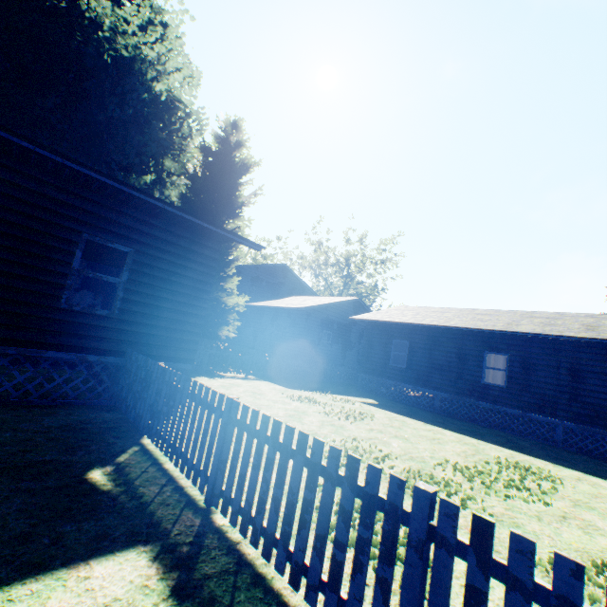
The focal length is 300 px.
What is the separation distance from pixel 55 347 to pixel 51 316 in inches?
25.0

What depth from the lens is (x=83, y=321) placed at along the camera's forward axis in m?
6.42

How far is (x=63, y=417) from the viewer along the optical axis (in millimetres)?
5570

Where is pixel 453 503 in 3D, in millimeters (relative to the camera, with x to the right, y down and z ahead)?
(958, 1272, 1934)

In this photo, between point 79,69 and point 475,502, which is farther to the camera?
point 79,69

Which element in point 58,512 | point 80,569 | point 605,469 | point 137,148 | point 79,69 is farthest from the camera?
point 137,148

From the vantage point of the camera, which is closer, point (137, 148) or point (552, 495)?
point (552, 495)

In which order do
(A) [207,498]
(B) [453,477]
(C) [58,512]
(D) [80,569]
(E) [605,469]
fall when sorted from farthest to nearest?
(E) [605,469] → (B) [453,477] → (A) [207,498] → (C) [58,512] → (D) [80,569]

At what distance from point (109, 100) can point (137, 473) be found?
20.8m

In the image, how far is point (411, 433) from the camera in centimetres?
980

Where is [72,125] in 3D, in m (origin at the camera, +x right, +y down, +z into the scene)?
(-12.94, -9.96, 17.00)

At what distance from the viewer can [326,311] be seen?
22469 mm

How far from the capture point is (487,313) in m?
18.5

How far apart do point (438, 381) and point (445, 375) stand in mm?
511

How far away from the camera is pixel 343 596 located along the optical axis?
7.60 feet

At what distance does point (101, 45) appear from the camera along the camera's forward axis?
54.4 ft

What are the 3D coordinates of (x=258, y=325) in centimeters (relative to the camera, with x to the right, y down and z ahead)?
(-362, 179, 2439)

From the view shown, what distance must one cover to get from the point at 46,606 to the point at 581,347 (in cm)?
1716

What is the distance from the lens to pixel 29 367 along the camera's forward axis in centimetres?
592

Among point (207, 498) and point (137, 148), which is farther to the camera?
point (137, 148)

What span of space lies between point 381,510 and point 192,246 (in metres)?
7.40

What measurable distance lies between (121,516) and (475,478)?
265 inches

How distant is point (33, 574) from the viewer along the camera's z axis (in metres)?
2.34
